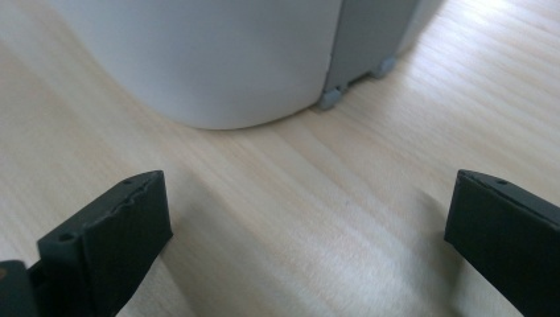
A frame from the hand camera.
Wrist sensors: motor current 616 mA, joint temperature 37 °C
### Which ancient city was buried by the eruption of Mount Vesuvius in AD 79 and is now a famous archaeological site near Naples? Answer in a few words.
Pompeii

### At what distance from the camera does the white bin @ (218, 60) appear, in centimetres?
7.7 cm

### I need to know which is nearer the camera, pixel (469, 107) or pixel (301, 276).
Pixel (301, 276)

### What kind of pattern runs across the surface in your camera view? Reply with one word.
Woodgrain

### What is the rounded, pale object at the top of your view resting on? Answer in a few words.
A light wooden surface

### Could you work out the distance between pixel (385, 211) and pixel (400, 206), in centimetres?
0.6 cm

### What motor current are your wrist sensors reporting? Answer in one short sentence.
The motor current is 616 mA.

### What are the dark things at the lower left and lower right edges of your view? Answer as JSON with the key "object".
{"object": "gripper fingers"}

